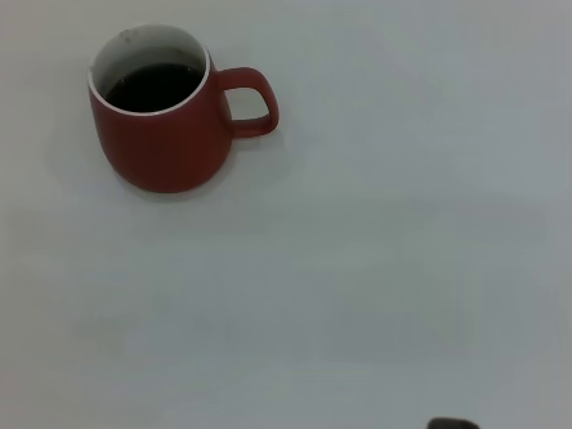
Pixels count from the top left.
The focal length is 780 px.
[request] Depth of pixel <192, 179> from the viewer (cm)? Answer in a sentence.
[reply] Its depth is about 54.7 cm.
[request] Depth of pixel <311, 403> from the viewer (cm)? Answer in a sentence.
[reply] Its depth is about 47.5 cm.
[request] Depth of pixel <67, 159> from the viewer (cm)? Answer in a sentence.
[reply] Its depth is about 57.5 cm.
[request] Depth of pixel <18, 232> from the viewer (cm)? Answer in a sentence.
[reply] Its depth is about 54.3 cm.
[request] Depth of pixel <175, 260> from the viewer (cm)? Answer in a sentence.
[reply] Its depth is about 53.0 cm.
